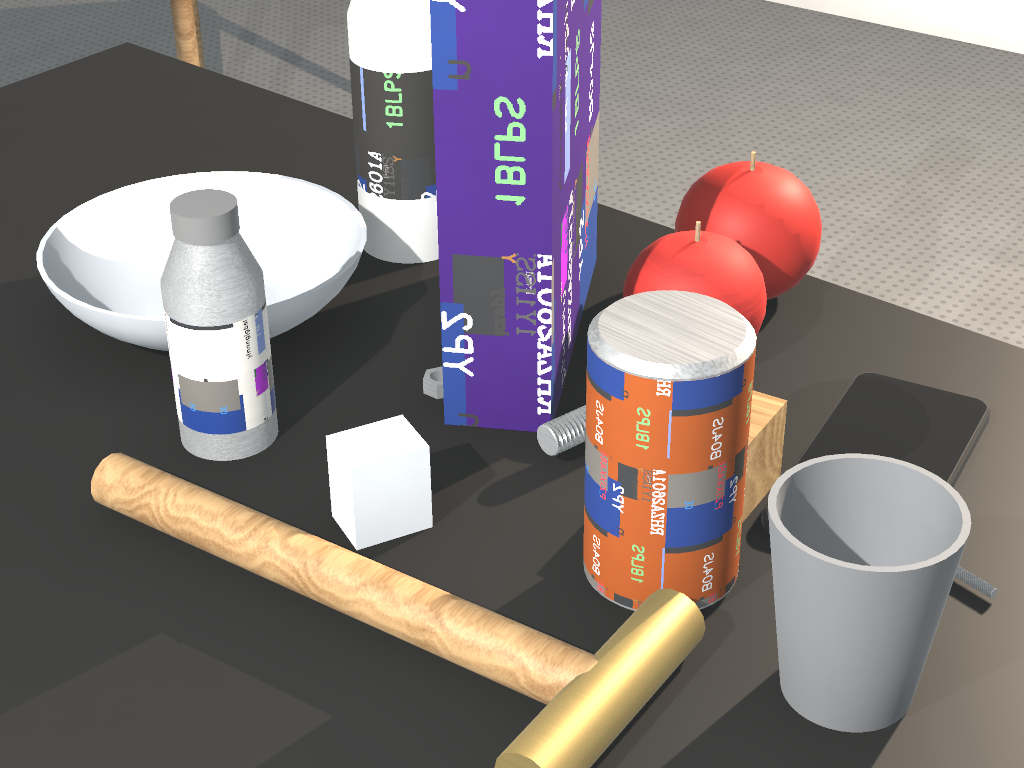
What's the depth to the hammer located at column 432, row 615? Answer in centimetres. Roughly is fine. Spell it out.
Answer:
sixty-seven centimetres
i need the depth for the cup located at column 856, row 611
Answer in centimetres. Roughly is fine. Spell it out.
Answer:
sixty centimetres
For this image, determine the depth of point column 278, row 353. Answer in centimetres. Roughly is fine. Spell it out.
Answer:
eighty-nine centimetres
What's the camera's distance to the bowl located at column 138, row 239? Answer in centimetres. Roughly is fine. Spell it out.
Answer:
ninety-six centimetres
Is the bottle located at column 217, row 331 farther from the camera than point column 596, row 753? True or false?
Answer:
true
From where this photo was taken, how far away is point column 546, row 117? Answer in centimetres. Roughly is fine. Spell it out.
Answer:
seventy-three centimetres
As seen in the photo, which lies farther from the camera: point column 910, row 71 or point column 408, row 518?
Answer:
point column 910, row 71
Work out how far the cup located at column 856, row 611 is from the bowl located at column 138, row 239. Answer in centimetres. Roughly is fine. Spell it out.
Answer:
fifty-one centimetres
